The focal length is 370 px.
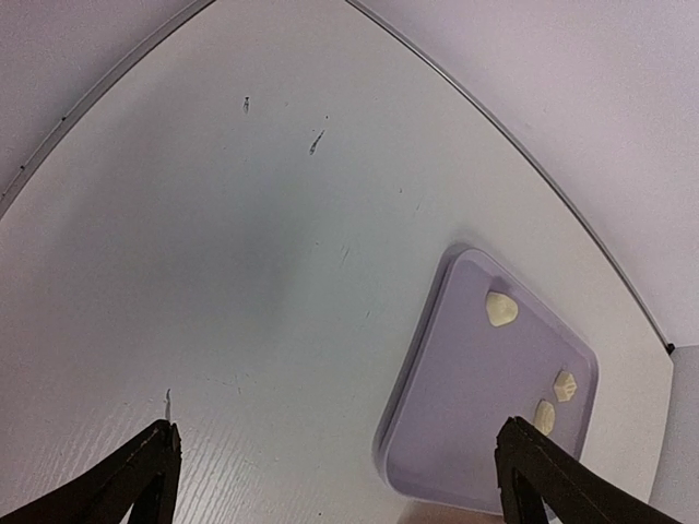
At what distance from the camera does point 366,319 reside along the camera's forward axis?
0.268m

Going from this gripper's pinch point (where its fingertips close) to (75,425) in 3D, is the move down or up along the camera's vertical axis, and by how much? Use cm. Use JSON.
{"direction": "down", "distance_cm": 4.8}

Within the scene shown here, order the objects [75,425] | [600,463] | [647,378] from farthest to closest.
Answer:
[647,378], [600,463], [75,425]

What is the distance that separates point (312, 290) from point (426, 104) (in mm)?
233

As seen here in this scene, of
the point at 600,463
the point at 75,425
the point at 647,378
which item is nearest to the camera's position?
the point at 75,425

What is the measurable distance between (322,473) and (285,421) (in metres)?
0.048

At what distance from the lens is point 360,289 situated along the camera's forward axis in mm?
272

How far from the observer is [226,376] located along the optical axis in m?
0.215

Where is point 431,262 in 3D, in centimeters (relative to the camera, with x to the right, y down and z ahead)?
(7.9, 0.6, 30.8)

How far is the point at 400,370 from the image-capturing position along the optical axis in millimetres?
271

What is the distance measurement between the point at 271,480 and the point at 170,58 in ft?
1.028

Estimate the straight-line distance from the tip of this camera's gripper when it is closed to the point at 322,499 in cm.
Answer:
17.5

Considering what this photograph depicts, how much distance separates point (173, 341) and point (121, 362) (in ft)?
0.116

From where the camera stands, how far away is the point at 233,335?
0.223 metres

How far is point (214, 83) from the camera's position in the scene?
25.4 cm

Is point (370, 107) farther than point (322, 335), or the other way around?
point (370, 107)

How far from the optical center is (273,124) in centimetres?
26.8

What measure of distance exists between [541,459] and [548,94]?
0.431 m

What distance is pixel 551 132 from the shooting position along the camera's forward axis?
1.344ft

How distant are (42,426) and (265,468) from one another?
0.145 meters

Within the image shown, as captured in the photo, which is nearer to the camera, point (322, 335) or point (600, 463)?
point (322, 335)

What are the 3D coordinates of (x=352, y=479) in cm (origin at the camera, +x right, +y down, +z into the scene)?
(1.0, 16.2, 23.4)

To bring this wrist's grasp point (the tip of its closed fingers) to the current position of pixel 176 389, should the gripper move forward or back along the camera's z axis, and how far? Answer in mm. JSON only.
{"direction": "forward", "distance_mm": 107}

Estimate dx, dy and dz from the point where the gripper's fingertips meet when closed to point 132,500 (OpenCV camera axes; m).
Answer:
(-0.049, 0.005, -0.028)

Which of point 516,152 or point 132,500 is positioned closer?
point 132,500

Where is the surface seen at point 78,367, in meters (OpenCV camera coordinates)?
(-0.153, 0.066, 0.175)

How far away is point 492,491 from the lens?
287 millimetres
